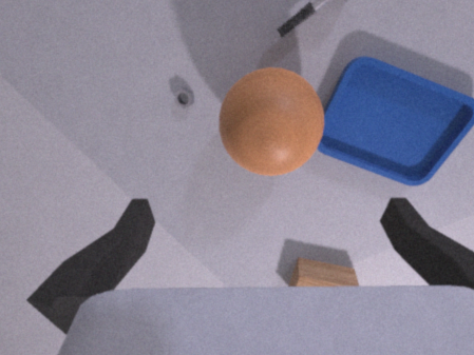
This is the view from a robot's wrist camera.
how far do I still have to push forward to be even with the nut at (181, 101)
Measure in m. approx. 0.116 m
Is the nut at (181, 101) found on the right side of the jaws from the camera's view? no
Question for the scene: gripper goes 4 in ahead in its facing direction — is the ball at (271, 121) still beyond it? no
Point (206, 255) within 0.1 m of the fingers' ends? no
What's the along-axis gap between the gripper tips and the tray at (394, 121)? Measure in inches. approx. 3.7 in
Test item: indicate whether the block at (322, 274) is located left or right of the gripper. right
